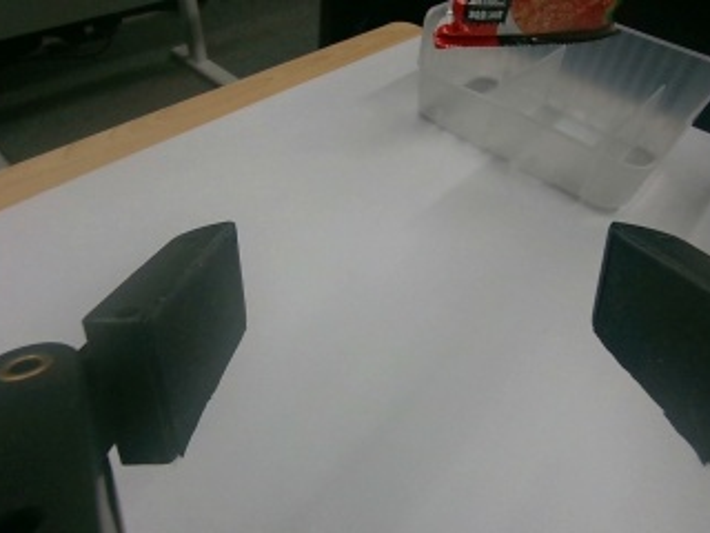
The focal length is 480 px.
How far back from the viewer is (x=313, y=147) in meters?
0.428

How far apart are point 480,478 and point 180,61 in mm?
2004

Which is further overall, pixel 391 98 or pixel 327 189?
pixel 391 98

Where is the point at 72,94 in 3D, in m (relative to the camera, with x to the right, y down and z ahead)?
(-0.956, -0.584, 1.695)

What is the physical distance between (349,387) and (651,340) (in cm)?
20.6

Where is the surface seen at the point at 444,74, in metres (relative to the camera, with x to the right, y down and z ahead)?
(0.088, -0.187, 0.464)

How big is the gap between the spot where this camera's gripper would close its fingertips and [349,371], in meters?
0.186

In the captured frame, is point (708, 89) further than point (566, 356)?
Yes

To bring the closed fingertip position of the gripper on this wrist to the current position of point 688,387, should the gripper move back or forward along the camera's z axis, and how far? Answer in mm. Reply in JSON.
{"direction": "back", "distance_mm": 31}

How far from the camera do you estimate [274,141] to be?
43.1 cm

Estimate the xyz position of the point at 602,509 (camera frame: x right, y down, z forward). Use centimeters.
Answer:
(12.5, 12.3, 23.4)

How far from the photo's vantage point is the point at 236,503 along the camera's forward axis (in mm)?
231

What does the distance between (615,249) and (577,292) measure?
0.264m

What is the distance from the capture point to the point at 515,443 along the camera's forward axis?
0.256 metres

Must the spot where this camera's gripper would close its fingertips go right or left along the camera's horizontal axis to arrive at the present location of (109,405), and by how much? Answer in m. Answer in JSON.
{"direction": "left", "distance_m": 0.048}

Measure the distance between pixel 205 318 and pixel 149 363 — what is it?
16 millimetres

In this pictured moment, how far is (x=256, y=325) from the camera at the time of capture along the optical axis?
0.981 ft

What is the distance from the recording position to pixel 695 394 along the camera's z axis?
75mm

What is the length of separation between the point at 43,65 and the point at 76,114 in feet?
1.228

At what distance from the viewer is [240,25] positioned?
2178 millimetres

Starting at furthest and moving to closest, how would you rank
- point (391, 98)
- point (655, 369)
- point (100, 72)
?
point (100, 72), point (391, 98), point (655, 369)

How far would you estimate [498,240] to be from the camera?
36.1 cm

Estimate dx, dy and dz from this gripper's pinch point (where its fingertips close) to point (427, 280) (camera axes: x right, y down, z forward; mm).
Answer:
(38, 15, 223)

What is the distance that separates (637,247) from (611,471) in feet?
0.703

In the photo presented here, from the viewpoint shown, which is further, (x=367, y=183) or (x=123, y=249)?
(x=367, y=183)

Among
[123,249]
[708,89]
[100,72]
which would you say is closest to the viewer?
[123,249]

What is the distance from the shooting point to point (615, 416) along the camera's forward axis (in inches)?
10.59
